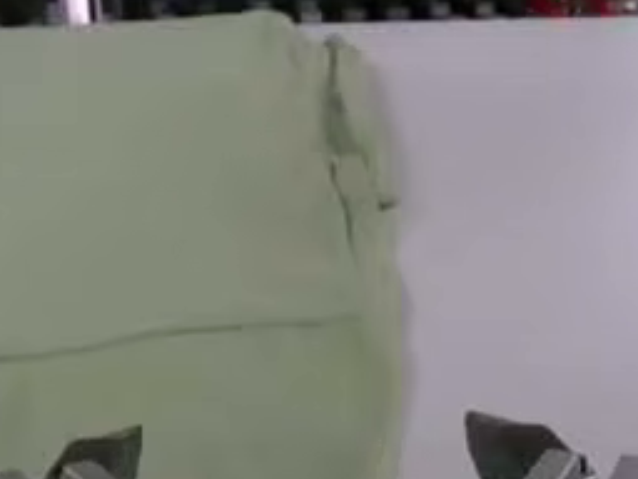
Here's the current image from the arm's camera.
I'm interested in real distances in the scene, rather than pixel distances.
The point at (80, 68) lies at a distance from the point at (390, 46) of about 212 mm.
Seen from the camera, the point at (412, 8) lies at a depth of 1328 mm.
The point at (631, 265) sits 377 mm from the camera.
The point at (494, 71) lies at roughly 558 mm from the camera.
